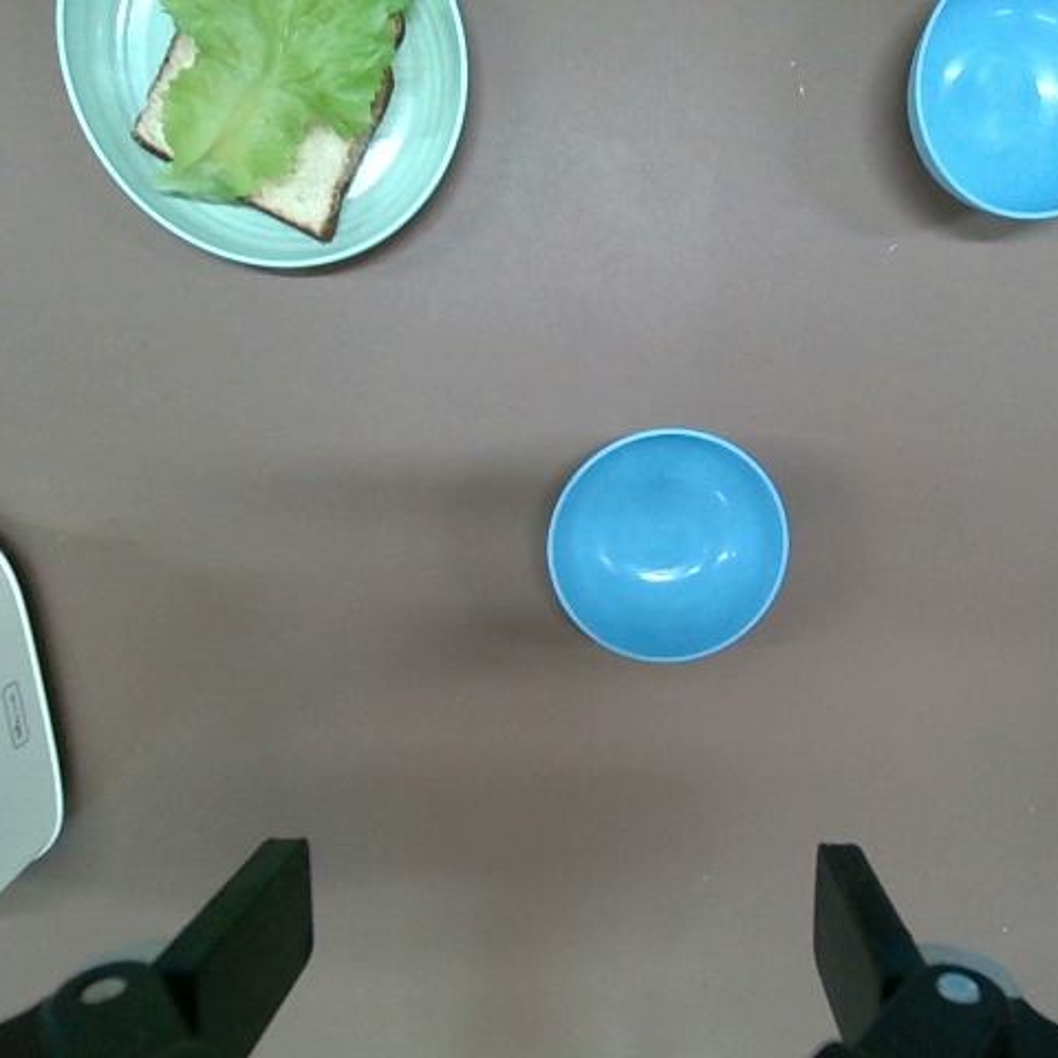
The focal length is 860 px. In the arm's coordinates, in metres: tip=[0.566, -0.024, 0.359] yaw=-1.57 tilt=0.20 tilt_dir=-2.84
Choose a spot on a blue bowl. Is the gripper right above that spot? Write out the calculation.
Blue bowl: at (666, 541)
Where the gripper would land: (566, 486)
Gap right in the image: about 0.060 m
Gap up in the image: about -0.041 m
Image right, in the arm's axes = (cos(yaw), sin(yaw)) = (cos(-1.57), sin(-1.57)) = (0.001, -1.000)
Image up, in the arm's axes = (-sin(yaw), cos(yaw)) = (1.000, 0.001)
Move = gap right * image right + gap up * image up = 0.060 * (0.001, -1.000) + (-0.041) * (1.000, 0.001) = (-0.041, -0.060) m
New position = tip + move = (0.566, -0.024) + (-0.041, -0.060) = (0.525, -0.084) m
Distance to move = sqrt((-0.041)^2 + (-0.060)^2) = 0.073 m
Lined up (within 0.02 m)? 0.073 >= 0.02, so no
